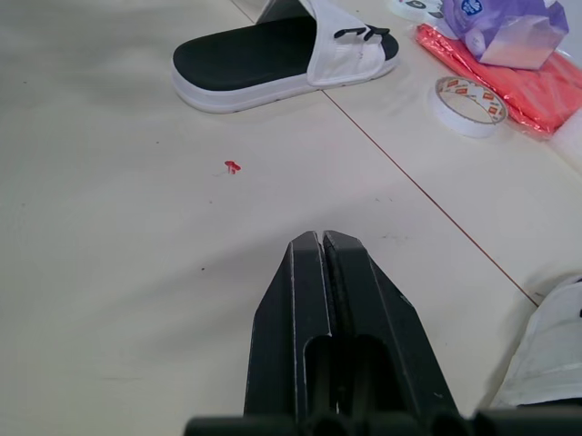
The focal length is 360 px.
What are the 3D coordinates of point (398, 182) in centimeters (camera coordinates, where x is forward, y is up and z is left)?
(27.6, 3.0, -8.2)

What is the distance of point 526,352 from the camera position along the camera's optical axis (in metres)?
0.204

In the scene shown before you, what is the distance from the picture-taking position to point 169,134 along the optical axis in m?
0.262

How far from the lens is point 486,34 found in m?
0.375

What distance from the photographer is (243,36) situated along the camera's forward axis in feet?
1.034

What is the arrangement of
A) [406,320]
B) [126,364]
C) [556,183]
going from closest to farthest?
[406,320] < [126,364] < [556,183]

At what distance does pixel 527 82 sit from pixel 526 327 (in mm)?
288

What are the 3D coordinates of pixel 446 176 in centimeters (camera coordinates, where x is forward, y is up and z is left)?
(29.0, 3.6, -12.5)

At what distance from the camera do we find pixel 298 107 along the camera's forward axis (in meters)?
0.306

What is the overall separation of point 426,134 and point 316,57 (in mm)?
119

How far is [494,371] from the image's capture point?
201 mm

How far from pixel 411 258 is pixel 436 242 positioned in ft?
0.084

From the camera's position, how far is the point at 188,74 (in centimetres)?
27.6

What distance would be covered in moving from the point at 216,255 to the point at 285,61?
189mm

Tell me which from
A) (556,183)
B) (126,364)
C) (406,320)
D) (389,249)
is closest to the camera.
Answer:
(406,320)

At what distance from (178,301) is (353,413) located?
0.493 ft

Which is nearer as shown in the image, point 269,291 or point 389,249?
point 269,291

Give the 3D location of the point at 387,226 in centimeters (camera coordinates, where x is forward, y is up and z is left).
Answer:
(24.8, -0.4, -6.6)

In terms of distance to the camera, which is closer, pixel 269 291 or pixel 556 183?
pixel 269 291

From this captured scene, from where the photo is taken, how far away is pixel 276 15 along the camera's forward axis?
332 mm

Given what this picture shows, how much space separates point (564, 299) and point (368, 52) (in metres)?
0.252

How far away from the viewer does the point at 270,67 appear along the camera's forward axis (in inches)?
11.75

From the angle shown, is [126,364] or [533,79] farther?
[533,79]
